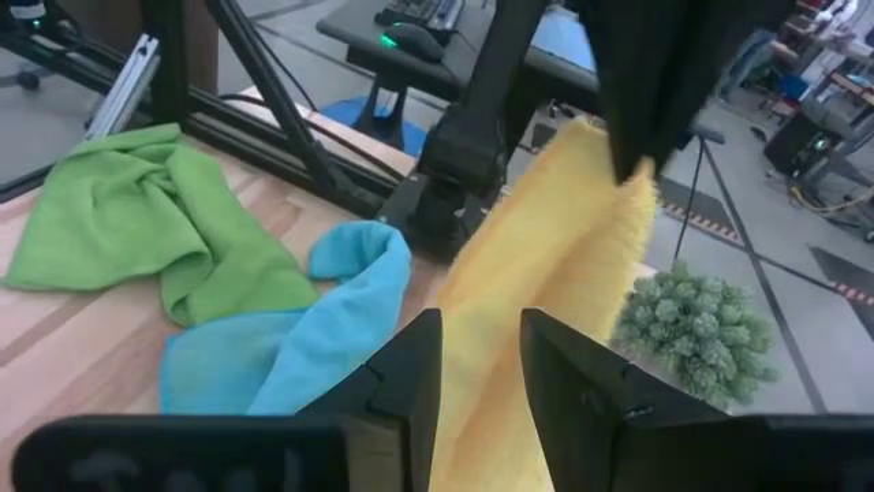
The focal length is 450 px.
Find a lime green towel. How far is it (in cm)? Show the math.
Pixel: (138, 216)
Edges: (42, 195), (286, 248)
Size in pixels = sqrt((286 - 42)**2 + (248 - 195)**2) = 250 px
Actual size ~ 23.0 cm
Distance from the camera = focal length * actual size / size in pixels = 450 * 23.0 / 250 = 41.4 cm
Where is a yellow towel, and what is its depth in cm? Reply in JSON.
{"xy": [551, 257], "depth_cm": 14.9}
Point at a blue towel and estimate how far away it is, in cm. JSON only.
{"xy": [250, 364], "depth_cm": 35.5}
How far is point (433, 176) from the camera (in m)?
0.500
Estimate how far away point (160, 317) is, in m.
0.376
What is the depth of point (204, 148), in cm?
55.0
